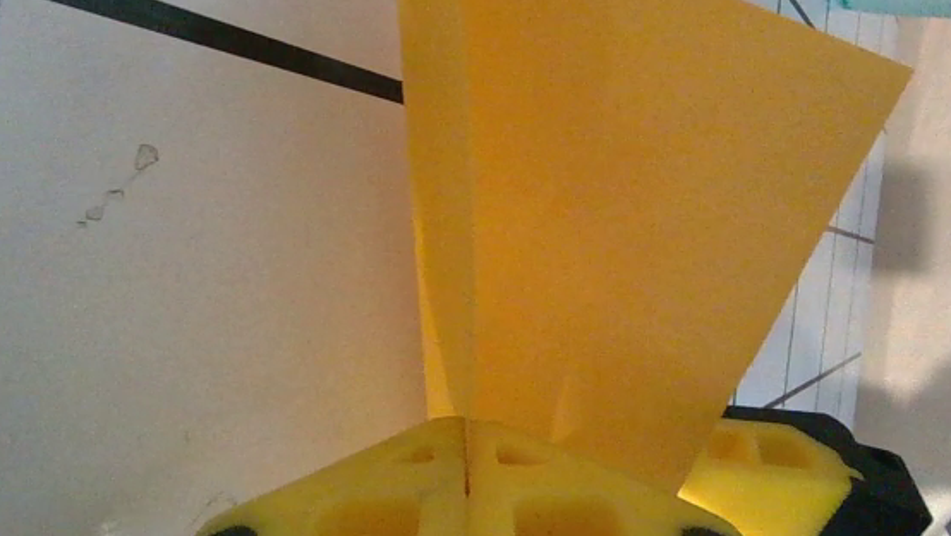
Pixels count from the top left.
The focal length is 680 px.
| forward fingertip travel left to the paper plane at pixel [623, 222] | 3.2 centimeters |
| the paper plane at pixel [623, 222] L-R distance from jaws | right: 2.8 centimeters |
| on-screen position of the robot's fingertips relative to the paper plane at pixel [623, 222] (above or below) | below |
